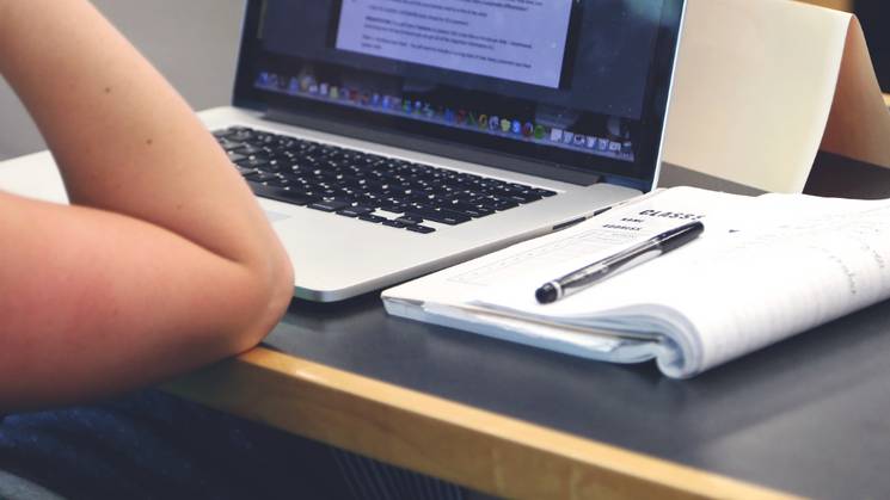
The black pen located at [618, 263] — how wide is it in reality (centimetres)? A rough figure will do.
1 centimetre
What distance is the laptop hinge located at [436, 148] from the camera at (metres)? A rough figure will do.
1.44 metres
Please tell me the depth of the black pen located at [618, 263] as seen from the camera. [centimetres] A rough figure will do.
105 centimetres
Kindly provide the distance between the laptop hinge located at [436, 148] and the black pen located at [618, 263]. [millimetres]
411 millimetres
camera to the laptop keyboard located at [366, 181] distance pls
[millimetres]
1307 millimetres
